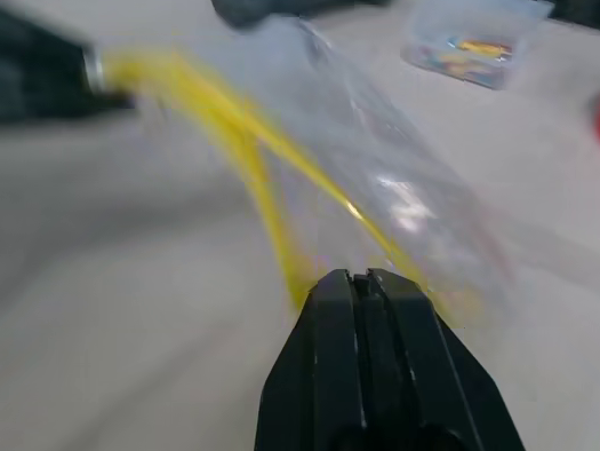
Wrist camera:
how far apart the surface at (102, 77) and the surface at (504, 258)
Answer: 8.0 in
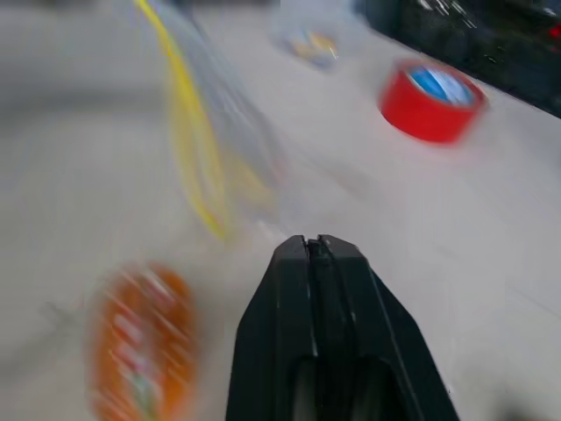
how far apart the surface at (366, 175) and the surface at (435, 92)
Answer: 5.9 in
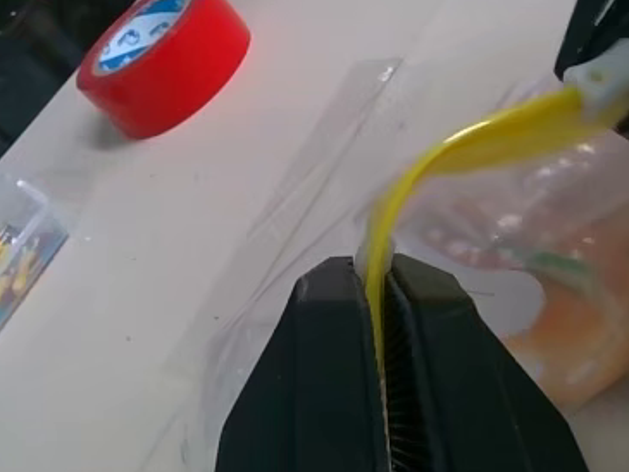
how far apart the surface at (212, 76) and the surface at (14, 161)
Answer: 9.2 in
